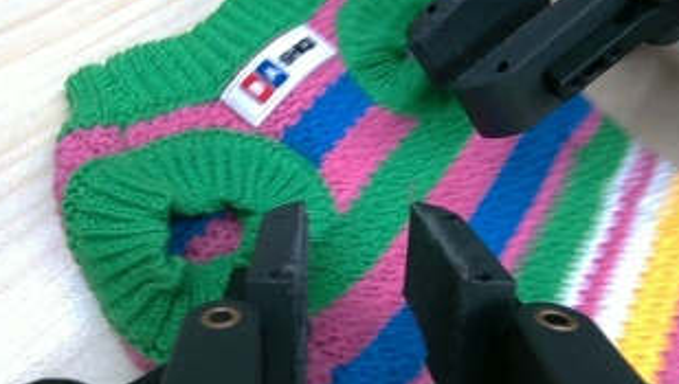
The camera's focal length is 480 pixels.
(1) Is the spot at pixel x=354, y=295 nearer the camera than the spot at pixel x=363, y=9, or is it the reverse?
Solution: The spot at pixel x=354, y=295
(2) Out of the spot at pixel x=332, y=102 and the spot at pixel x=159, y=312, which is closer in?
Solution: The spot at pixel x=159, y=312
(3) quick check: the spot at pixel x=69, y=244 or the spot at pixel x=286, y=145 closer to cam?
Solution: The spot at pixel x=69, y=244
